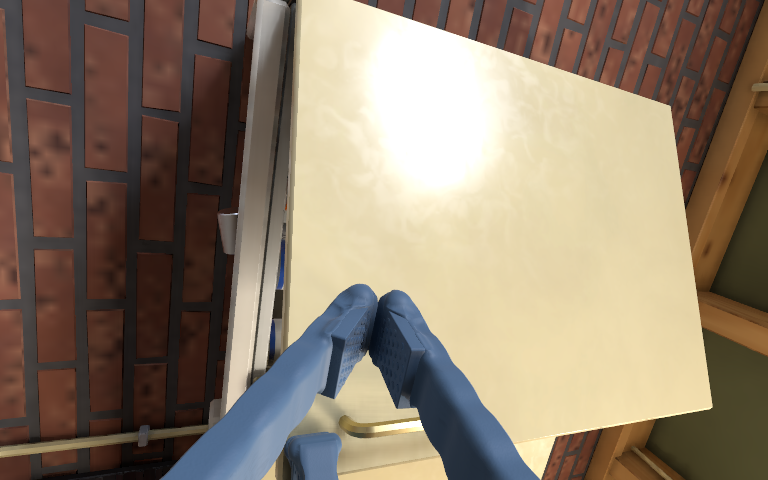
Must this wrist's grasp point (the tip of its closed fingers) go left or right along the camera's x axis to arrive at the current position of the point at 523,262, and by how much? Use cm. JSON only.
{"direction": "right", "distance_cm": 14.6}

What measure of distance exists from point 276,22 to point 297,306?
25.8 centimetres

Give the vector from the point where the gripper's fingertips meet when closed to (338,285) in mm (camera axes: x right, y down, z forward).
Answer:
(-32, 1, 136)

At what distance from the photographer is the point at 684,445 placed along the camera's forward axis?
115.7 cm

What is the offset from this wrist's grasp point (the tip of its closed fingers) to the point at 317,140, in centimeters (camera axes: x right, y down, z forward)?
(-5.1, -11.8, 14.9)

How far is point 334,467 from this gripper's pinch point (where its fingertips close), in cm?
13.7

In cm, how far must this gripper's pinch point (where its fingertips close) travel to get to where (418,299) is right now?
16.8

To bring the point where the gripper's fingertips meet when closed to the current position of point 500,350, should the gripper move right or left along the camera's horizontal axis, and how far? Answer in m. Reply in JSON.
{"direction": "right", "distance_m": 0.114}

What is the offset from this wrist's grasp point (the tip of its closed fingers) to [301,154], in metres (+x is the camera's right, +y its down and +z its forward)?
(-0.062, -0.105, 0.141)

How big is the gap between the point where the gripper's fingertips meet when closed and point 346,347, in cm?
4.1

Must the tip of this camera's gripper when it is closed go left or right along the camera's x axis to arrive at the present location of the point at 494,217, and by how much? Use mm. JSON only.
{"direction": "right", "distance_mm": 115}

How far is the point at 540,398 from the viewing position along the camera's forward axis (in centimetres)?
37.2

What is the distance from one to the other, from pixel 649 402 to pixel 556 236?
0.712 feet

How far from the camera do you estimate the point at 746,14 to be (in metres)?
0.92

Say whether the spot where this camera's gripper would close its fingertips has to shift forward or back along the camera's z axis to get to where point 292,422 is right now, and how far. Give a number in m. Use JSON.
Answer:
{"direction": "back", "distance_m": 0.060}

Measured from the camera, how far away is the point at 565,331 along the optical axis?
39.9 centimetres

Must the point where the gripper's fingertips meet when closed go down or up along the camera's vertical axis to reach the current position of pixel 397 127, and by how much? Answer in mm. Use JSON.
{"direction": "up", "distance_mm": 139}

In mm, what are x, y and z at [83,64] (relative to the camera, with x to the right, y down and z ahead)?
(-394, -230, 508)

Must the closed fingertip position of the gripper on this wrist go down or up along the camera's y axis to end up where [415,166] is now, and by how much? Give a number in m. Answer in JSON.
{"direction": "up", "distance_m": 0.103}

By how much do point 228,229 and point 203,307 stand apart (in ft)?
1.02
